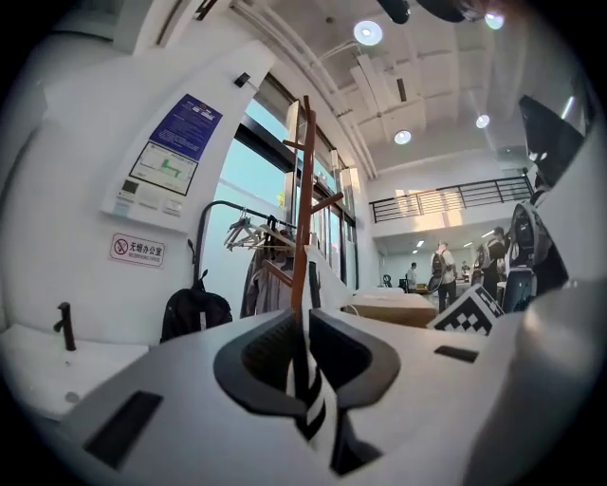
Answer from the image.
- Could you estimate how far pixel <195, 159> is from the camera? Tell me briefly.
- I'd say 2.0 ft.
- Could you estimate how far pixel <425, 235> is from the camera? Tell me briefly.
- I'd say 13.0 ft.
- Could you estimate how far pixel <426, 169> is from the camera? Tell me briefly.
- I'd say 12.6 ft.
